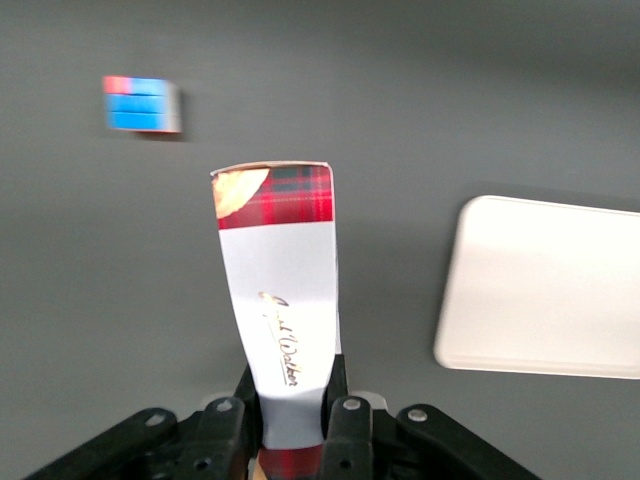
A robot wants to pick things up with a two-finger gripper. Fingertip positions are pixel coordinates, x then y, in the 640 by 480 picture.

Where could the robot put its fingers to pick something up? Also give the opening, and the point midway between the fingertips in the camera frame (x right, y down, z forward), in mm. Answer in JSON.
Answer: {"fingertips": [[150, 140], [152, 74]], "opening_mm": 76, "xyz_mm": [-205, -164, 460]}

